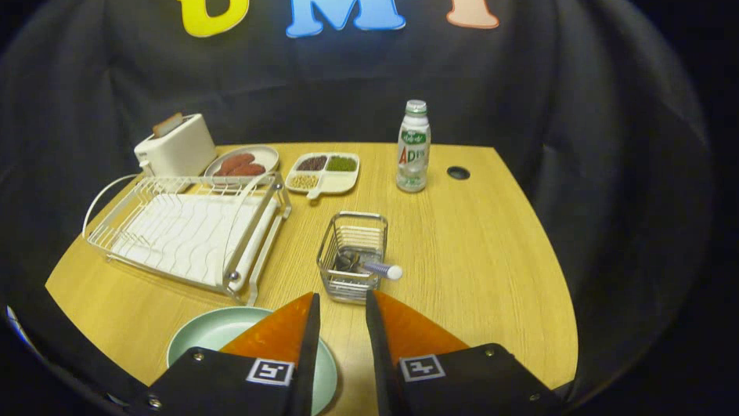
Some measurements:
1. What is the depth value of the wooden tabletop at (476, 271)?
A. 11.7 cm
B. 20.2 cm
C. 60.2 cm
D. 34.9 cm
D. 34.9 cm
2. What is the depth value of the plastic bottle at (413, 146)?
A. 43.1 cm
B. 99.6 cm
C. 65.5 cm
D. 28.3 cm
A. 43.1 cm
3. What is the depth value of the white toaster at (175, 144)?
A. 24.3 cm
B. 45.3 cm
B. 45.3 cm
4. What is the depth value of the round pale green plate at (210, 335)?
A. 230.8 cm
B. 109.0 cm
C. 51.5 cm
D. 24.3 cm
D. 24.3 cm
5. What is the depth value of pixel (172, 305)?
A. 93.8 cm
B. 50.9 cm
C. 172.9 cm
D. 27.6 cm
D. 27.6 cm
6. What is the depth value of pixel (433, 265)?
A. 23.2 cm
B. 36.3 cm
B. 36.3 cm
